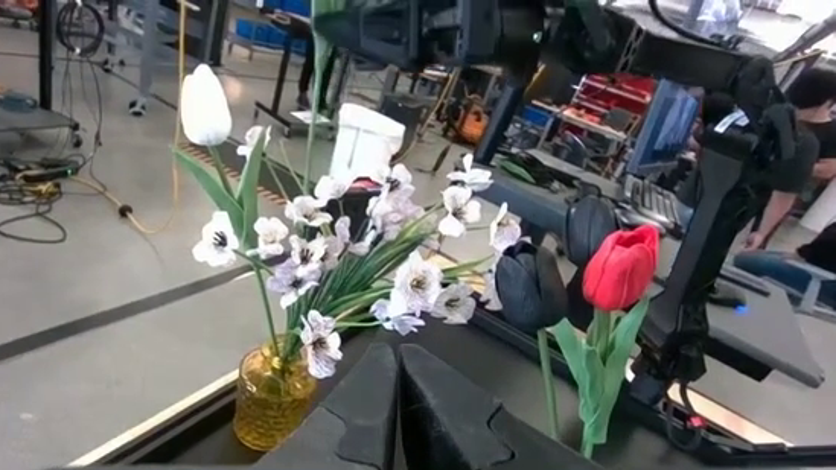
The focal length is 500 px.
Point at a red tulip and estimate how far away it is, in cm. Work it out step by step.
Pixel: (620, 266)
Opposite edges: (601, 309), (643, 225)
Size in pixels = √((643 − 601)² + (309 − 225)²) = 94 px
Physical size ≈ 4.8 cm
Depth = focal length × physical size / size in pixels = 500 × 4.8 / 94 = 25.5 cm
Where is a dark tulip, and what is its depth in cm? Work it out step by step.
Pixel: (529, 283)
Opposite edges: (516, 244), (542, 327)
Size in pixels = √((542 − 516)² + (327 − 244)²) = 87 px
Physical size ≈ 4.5 cm
Depth = focal length × physical size / size in pixels = 500 × 4.5 / 87 = 25.9 cm
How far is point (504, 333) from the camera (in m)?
0.78
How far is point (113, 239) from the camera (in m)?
2.29
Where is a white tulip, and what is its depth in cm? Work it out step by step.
Pixel: (204, 108)
Opposite edges: (205, 64), (205, 145)
Size in pixels = 145 − 64 = 81 px
Physical size ≈ 5.0 cm
Depth = focal length × physical size / size in pixels = 500 × 5.0 / 81 = 30.9 cm
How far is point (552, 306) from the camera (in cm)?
25.1
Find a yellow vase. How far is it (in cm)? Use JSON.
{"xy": [276, 385], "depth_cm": 43.6}
